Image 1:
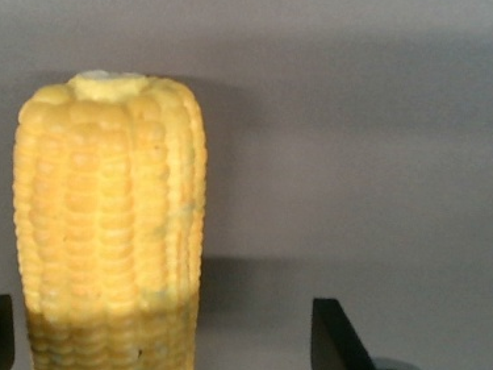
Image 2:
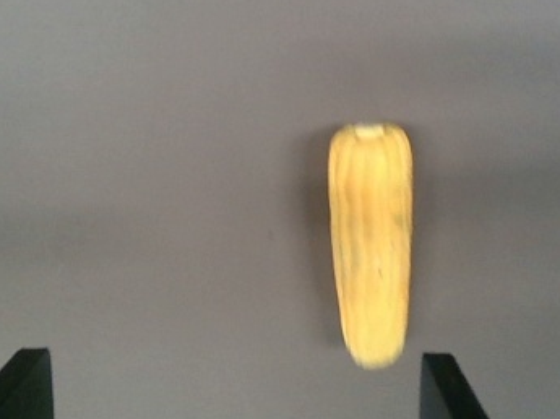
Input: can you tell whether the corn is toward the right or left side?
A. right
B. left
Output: A. right
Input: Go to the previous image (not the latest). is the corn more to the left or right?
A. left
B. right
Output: A. left
